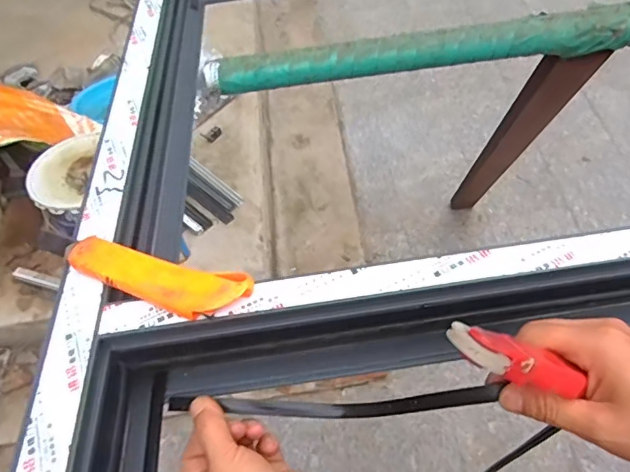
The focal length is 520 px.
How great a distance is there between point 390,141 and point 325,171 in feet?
0.989

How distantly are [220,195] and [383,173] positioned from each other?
2.077 feet

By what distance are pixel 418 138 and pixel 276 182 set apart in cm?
62.7

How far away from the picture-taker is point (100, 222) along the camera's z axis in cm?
45.4

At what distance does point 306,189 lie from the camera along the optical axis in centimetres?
203.6

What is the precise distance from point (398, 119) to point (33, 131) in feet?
4.834

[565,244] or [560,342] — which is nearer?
[560,342]

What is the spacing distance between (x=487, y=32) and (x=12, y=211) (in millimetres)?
1741

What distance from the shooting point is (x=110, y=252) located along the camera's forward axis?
1.335 ft

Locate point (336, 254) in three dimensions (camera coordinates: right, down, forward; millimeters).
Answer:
(74, 63, 1767)

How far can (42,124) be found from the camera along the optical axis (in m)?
1.804

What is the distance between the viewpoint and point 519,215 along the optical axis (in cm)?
183.3

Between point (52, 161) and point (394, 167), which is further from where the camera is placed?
point (394, 167)

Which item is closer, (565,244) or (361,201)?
(565,244)

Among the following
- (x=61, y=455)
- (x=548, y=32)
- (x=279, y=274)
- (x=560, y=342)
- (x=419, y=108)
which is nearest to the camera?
(x=560, y=342)

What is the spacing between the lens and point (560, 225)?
176.8cm

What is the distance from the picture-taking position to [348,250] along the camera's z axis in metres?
1.782

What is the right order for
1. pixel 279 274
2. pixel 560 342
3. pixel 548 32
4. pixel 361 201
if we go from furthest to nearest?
pixel 361 201, pixel 279 274, pixel 548 32, pixel 560 342

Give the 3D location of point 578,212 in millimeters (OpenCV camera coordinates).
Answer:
(911, -83, 1750)

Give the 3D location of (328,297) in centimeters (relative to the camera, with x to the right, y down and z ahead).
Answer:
(1.0, 4.4, 37.5)

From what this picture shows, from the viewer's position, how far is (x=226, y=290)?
373 millimetres

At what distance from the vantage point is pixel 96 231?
17.68 inches

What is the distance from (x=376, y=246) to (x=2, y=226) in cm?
126.3
